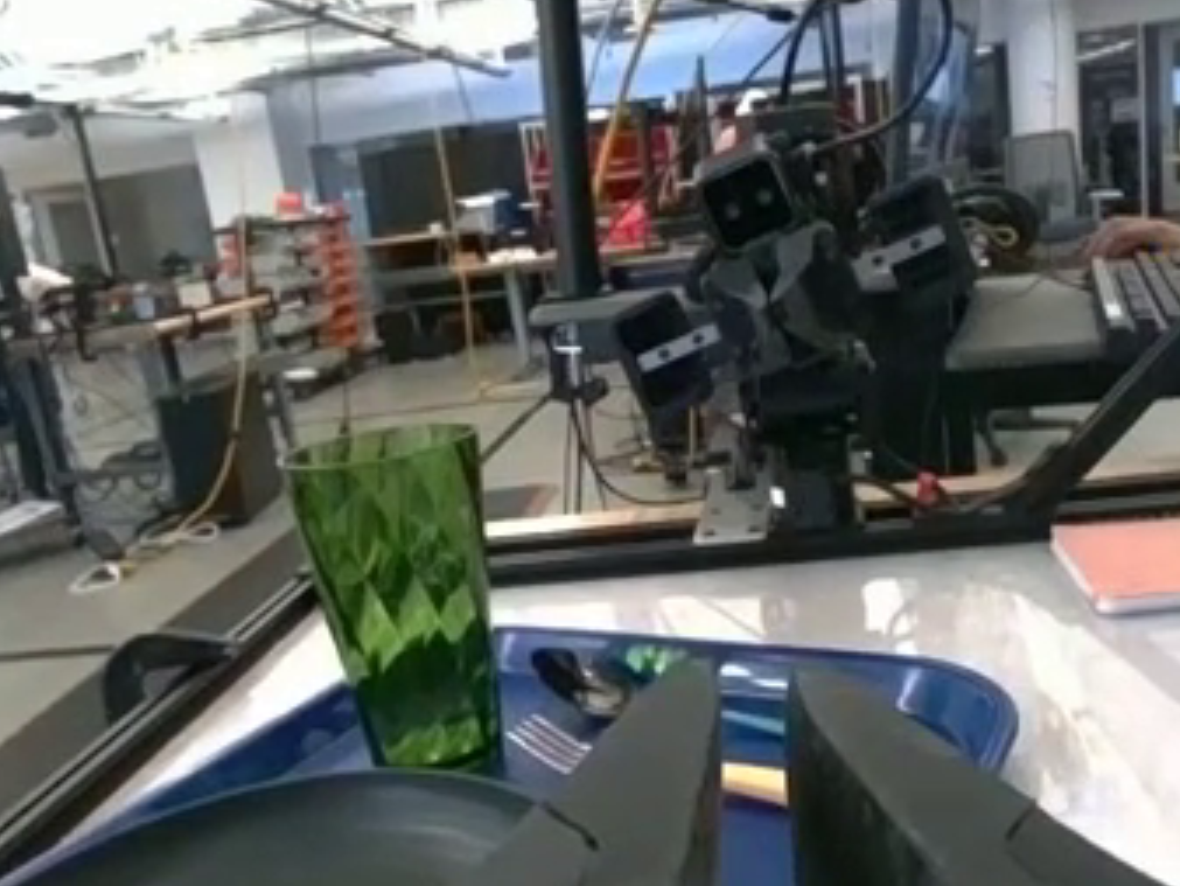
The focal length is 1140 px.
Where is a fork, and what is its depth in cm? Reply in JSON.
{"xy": [758, 782], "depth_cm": 45.3}
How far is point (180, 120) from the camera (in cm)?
527.1
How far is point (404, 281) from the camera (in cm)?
536.5
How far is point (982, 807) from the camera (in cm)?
7.4
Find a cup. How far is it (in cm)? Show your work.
Pixel: (383, 485)
Edge pixels: (323, 607), (484, 594)
Size in pixels = √((484 − 323)² + (607 − 594)²) = 162 px
Real size ≈ 7.2 cm
Distance = focal length × real size ÷ size in pixels = 1140 × 7.2 ÷ 162 = 50.7 cm
